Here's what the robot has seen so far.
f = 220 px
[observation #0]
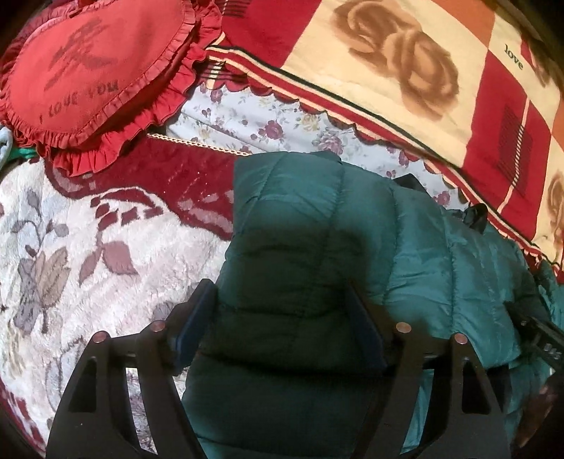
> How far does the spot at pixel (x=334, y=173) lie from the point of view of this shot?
0.152 m
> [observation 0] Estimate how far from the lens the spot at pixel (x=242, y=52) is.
0.199 m
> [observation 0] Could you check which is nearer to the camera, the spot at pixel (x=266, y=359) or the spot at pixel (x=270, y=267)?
the spot at pixel (x=266, y=359)
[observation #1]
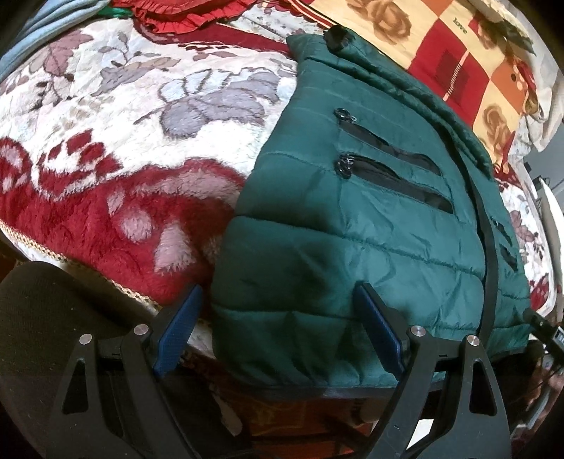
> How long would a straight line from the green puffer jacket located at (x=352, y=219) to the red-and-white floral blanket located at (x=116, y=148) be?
0.177 m
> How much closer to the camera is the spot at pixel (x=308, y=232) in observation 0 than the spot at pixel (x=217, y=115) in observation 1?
0.029 m
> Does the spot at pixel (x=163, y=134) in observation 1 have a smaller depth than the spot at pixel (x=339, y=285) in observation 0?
no
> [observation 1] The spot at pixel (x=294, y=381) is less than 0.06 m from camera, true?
no
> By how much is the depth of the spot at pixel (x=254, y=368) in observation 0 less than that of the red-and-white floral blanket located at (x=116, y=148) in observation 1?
0.038 m
